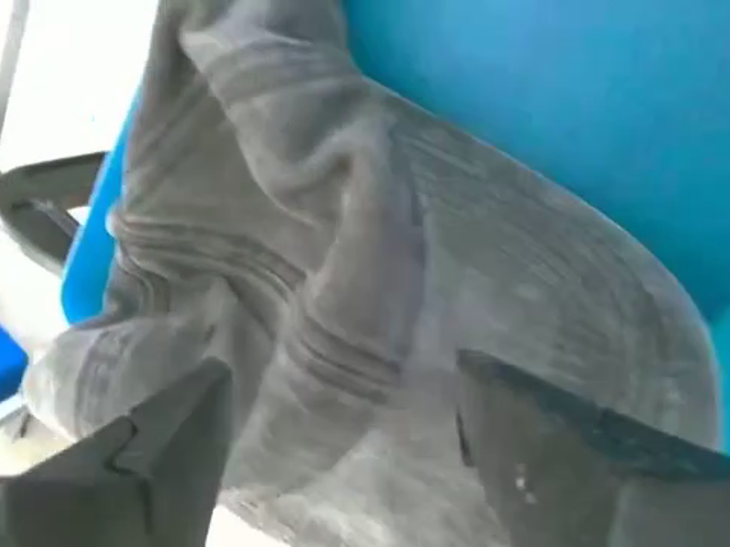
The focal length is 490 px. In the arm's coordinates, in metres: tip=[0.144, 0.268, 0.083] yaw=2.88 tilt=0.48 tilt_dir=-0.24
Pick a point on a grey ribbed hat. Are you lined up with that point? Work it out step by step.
Grey ribbed hat: at (411, 289)
Spot straight below the gripper: (366, 331)
Gap right in the image ~ 0.008 m
Gap up in the image ~ 0.009 m
Image right, in the arm's axes = (cos(yaw), sin(yaw)) = (cos(2.88), sin(2.88)) = (-0.966, 0.259)
Image up, in the arm's axes = (-sin(yaw), cos(yaw)) = (-0.259, -0.966)
Move = gap right * image right + gap up * image up = 0.008 * (-0.966, 0.259) + 0.009 * (-0.259, -0.966) = (-0.010, -0.007) m
Target = tip + move = (0.144, 0.268) + (-0.010, -0.007) = (0.134, 0.261) m
Distance to move = sqrt((-0.010)**2 + (-0.007)**2) = 0.012 m
Lined up (within 0.02 m)? 0.012 < 0.02, so yes
